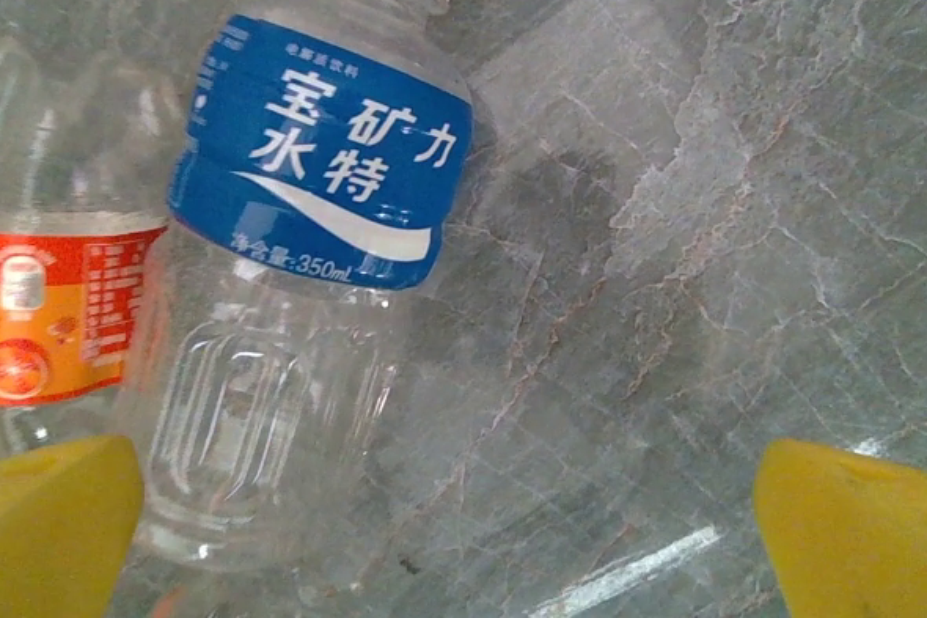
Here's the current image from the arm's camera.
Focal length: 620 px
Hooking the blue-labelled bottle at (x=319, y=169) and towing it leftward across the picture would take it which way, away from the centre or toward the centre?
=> away from the centre
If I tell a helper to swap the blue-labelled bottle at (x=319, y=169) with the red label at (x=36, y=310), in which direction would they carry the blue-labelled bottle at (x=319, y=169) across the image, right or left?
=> left
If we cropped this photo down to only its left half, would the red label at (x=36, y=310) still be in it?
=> yes
